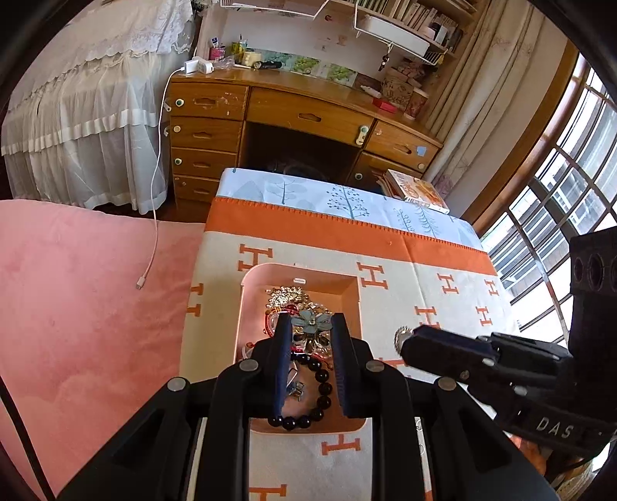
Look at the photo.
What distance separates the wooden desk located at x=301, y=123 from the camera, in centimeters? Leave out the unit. 81.9
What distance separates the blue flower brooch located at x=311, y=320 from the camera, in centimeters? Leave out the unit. 12.7
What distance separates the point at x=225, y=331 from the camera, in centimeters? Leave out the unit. 24.6
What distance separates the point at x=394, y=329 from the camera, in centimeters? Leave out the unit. 30.6
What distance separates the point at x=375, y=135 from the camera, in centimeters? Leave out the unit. 84.6
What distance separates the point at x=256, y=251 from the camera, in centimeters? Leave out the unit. 32.1
